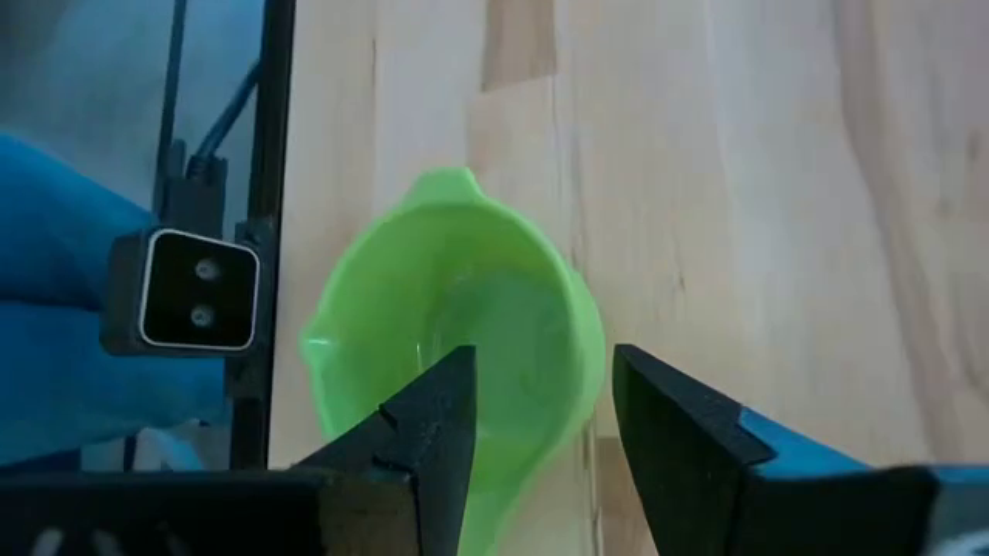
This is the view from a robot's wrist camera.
To center on the green measuring cup, the arm must translate left.
Along the tool axis, the green measuring cup sits beyond the tool tip by 6.5cm.
